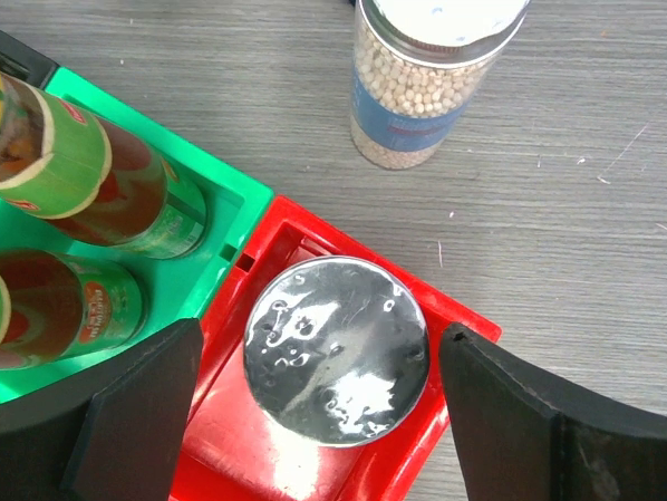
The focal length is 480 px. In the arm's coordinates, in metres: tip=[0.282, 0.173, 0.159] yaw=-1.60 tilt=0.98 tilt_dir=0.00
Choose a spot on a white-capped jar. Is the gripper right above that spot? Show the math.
White-capped jar: at (427, 41)
Going straight down, the gripper lands at: (315, 332)
Gap right in the picture: about 0.036 m
Gap up in the picture: about 0.091 m
Picture right, in the arm's axes = (cos(yaw), sin(yaw)) = (cos(-1.60), sin(-1.60)) = (-0.029, -1.000)
Picture up, in the arm's axes = (-sin(yaw), cos(yaw)) = (1.000, -0.029)
Move = gap right * picture right + gap up * picture up = 0.036 * (-0.029, -1.000) + 0.091 * (1.000, -0.029) = (0.090, -0.039) m
Goal = tip + move = (0.282, 0.173) + (0.090, -0.039) = (0.372, 0.134) m
Distance to move = sqrt(0.090^2 + (-0.039)^2) = 0.098 m
Lined up (within 0.02 m)? 0.098 >= 0.02, so no
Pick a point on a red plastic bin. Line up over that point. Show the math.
Red plastic bin: at (270, 484)
Going straight down, the gripper lands at: (315, 332)
Gap right in the picture: about -0.036 m
Gap up in the picture: about -0.094 m
Picture right, in the arm's axes = (cos(yaw), sin(yaw)) = (cos(-1.60), sin(-1.60)) = (-0.029, -1.000)
Picture up, in the arm's axes = (-sin(yaw), cos(yaw)) = (1.000, -0.029)
Move = gap right * picture right + gap up * picture up = -0.036 * (-0.029, -1.000) + (-0.094) * (1.000, -0.029) = (-0.093, 0.039) m
Goal = tip + move = (0.282, 0.173) + (-0.093, 0.039) = (0.189, 0.212) m
Distance to move = sqrt((-0.093)^2 + 0.039^2) = 0.101 m
Lined up before the move (within 0.02 m)? 0.101 >= 0.02, so no
